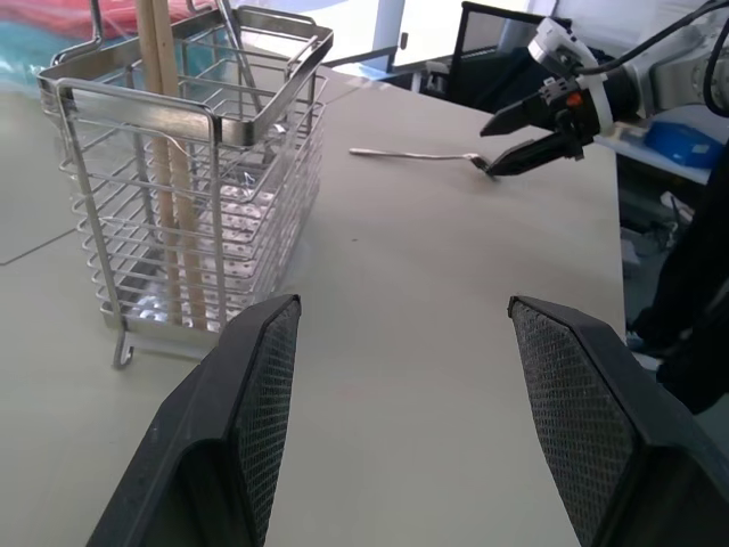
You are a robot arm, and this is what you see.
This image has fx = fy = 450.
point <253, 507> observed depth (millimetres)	67
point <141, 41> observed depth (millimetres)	208
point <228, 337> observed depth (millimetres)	77
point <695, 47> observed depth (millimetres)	376
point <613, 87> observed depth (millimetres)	394
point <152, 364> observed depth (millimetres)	247
